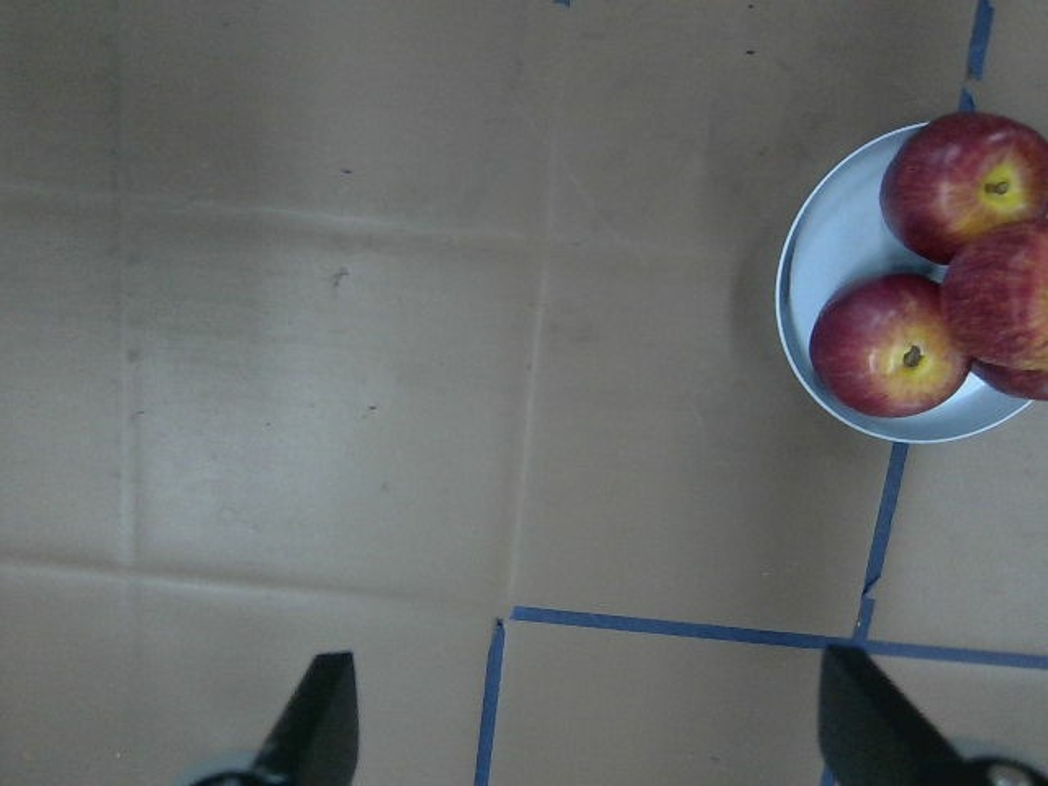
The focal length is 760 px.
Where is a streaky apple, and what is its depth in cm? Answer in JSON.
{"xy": [886, 356], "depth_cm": 39.2}
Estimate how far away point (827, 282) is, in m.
0.45
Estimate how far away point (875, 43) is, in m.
0.42
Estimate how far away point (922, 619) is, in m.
0.50
